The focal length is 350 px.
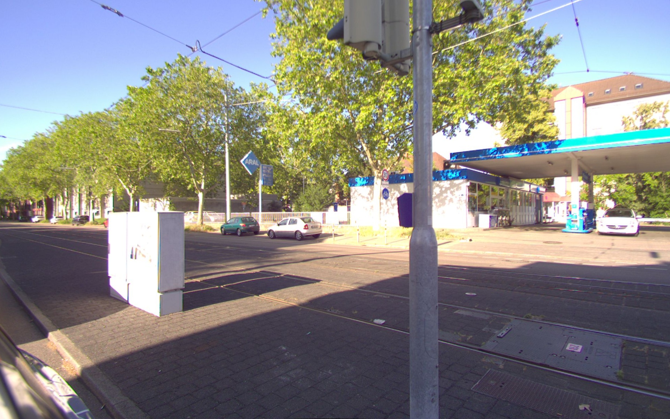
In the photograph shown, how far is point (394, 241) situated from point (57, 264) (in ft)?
47.4

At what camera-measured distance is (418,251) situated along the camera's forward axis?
14.9 meters

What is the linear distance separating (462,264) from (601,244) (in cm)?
973

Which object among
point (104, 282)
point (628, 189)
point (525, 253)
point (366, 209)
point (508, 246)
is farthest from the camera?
point (628, 189)

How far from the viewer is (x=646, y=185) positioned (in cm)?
4319

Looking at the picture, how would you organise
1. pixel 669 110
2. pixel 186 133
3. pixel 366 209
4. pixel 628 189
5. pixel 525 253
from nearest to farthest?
1. pixel 525 253
2. pixel 366 209
3. pixel 186 133
4. pixel 628 189
5. pixel 669 110

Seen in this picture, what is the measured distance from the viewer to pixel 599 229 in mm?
19105

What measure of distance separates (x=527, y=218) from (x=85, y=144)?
1926 inches

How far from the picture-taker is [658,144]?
17.6 m

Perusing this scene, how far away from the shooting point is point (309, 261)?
10045mm

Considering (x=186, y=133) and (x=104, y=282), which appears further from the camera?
(x=186, y=133)

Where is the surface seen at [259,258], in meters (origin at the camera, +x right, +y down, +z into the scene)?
(-2.22, 1.54, 10.93)

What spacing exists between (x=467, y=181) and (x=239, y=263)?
17.8 m

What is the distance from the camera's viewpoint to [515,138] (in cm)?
4856

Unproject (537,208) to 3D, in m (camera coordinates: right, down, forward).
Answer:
(22.94, 0.01, 38.52)

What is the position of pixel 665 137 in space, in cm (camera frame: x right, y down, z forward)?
(1580, -323, 1638)

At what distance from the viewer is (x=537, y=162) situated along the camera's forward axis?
2325 centimetres

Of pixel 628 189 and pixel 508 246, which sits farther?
pixel 628 189

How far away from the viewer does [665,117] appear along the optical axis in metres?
41.4

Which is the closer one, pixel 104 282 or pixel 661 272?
pixel 104 282

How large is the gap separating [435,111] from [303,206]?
34.6 meters

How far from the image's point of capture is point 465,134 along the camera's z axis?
67.2ft

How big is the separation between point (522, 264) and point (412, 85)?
9.50m
